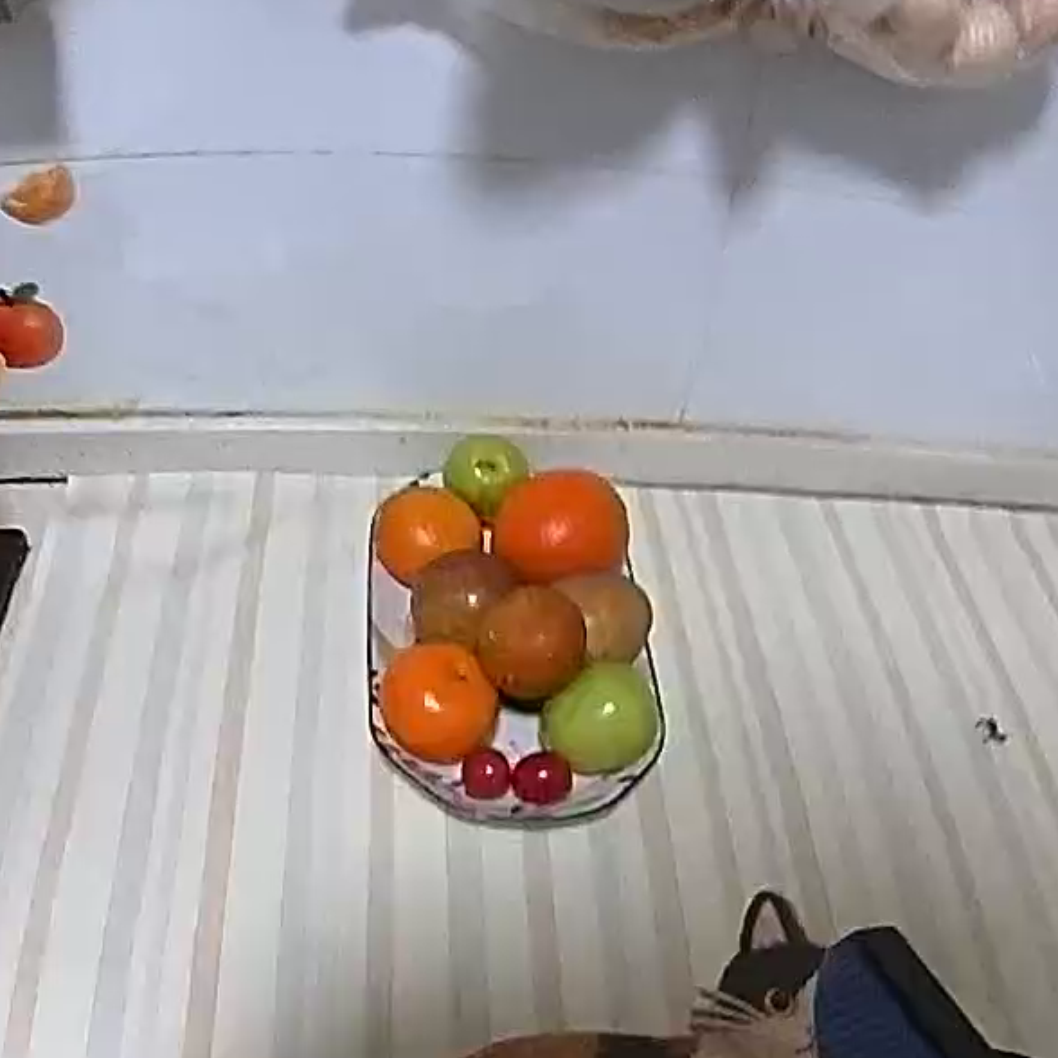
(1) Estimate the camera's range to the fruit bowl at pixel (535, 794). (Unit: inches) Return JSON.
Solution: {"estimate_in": 21.5}
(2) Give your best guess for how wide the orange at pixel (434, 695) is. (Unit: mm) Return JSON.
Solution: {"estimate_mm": 55}
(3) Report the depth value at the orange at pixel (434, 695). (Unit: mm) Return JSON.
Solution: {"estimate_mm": 548}
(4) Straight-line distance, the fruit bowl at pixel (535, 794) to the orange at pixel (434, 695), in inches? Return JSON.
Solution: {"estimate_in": 2.8}
